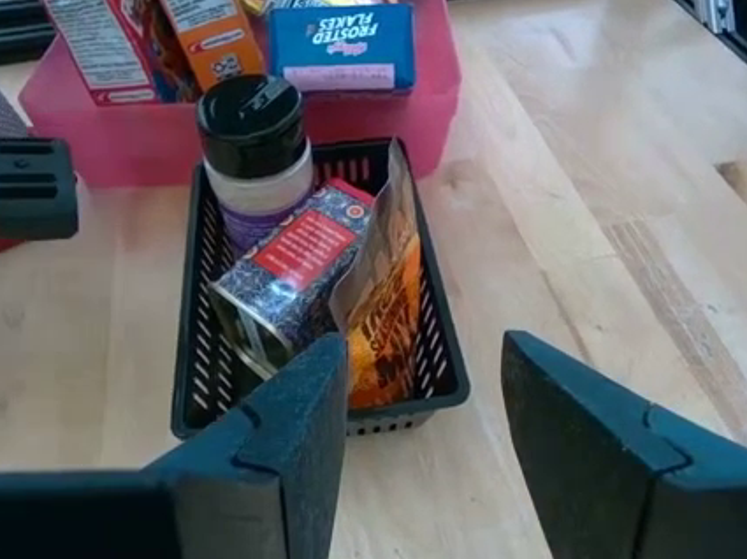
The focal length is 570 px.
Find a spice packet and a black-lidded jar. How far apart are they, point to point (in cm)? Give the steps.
Spice packet: at (373, 287), depth ≈ 17.7 cm
Black-lidded jar: at (248, 111), depth ≈ 23.1 cm
Difference in the image plane ≈ 8.4 cm
Depth difference = 23.1 - 17.7 = 5.4 cm
Straight-line distance = sqrt(difference in the image plane^2 + depth difference^2) = sqrt(8.4^2 + 5.4^2) = 10.0 cm
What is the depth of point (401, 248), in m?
0.20
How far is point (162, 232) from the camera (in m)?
0.34
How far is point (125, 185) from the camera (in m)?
0.36
